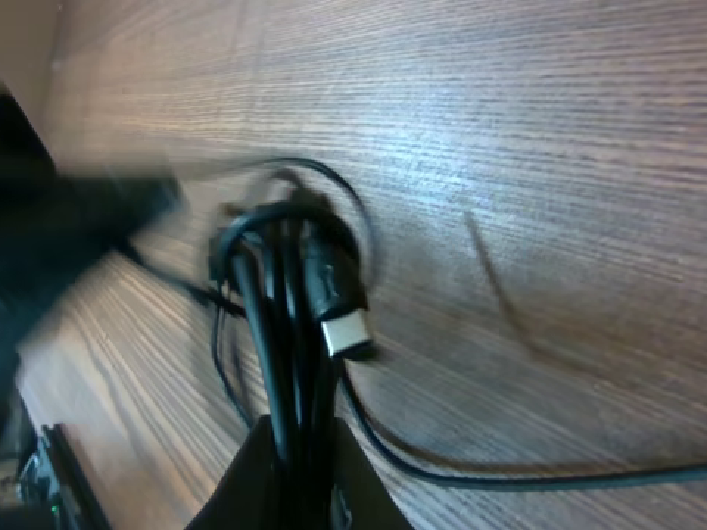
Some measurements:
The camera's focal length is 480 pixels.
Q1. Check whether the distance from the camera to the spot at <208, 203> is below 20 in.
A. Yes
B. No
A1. A. Yes

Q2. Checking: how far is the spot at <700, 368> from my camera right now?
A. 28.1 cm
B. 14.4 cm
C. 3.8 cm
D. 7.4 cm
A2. B. 14.4 cm

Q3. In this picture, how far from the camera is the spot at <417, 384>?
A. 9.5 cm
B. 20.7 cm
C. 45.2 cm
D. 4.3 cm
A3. B. 20.7 cm

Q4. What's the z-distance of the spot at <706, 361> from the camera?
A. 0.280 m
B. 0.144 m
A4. B. 0.144 m

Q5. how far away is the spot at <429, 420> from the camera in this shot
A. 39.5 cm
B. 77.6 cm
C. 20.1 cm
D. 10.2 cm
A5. C. 20.1 cm

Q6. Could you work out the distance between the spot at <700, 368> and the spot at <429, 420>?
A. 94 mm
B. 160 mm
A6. A. 94 mm

